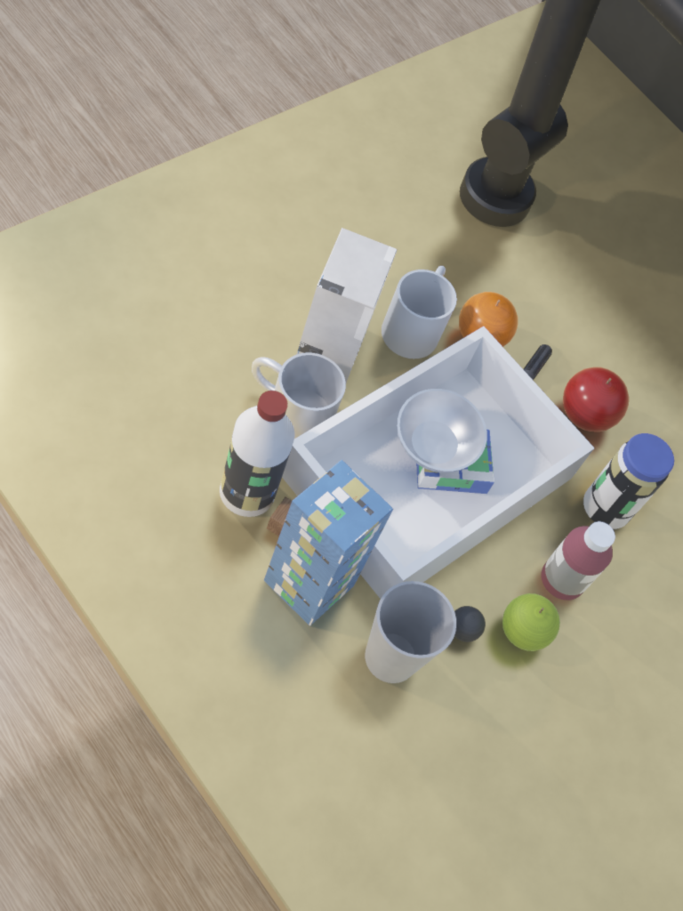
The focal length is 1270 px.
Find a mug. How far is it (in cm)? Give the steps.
Position in the image: (424, 302)
Edge pixels: (402, 356), (436, 269)
Apparent size = sqrt((436 - 402)^2 + (356 - 269)^2) = 93 px
Physical size: about 11.5 cm
Depth = focal length * physical size / apparent size = 1270 * 11.5 / 93 = 157.0 cm
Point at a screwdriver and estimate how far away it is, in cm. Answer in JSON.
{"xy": [538, 360], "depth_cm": 159.8}
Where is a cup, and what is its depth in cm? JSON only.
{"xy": [410, 630], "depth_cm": 137.6}
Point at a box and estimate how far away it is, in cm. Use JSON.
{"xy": [326, 541], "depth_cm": 122.9}
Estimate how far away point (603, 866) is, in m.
1.32
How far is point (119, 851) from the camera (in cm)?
204.0
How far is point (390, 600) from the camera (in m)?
1.32
